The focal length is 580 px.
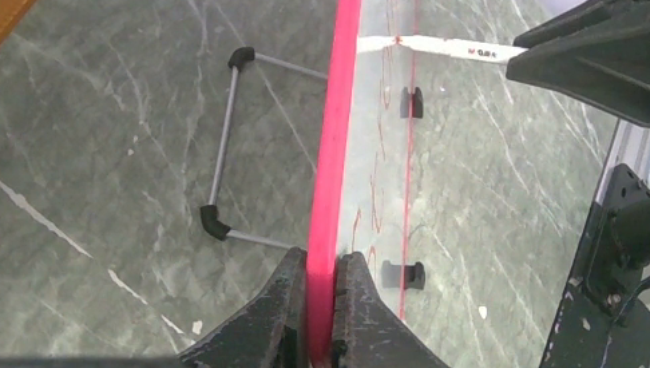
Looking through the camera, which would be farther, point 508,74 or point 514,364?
point 514,364

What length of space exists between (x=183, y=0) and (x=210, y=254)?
0.655 ft

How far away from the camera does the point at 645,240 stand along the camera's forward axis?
0.556 metres

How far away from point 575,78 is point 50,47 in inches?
12.60

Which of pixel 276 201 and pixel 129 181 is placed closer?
pixel 129 181

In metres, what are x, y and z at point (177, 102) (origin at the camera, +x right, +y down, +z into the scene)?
(-0.103, -0.057, 0.410)

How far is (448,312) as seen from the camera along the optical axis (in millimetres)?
462

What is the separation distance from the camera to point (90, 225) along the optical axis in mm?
351

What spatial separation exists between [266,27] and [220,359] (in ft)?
1.394

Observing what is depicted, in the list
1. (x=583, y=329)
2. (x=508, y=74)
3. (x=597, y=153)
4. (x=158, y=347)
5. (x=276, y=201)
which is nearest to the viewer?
(x=508, y=74)

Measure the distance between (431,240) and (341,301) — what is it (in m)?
0.388

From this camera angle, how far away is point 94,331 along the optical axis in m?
0.330

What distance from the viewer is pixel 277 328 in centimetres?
9.3

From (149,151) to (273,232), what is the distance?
0.325ft

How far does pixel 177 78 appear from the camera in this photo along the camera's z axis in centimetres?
41.8

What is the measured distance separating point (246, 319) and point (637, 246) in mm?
573

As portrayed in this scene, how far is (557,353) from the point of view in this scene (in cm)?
50.3

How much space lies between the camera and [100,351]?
0.328 m

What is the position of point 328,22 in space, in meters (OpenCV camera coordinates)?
(0.004, -0.142, 0.512)

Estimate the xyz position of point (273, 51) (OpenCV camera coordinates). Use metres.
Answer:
(-0.041, -0.106, 0.470)

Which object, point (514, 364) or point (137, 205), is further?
point (514, 364)

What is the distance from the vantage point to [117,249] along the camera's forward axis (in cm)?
35.3

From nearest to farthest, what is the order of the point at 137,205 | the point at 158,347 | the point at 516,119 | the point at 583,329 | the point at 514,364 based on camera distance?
the point at 158,347 → the point at 137,205 → the point at 514,364 → the point at 583,329 → the point at 516,119
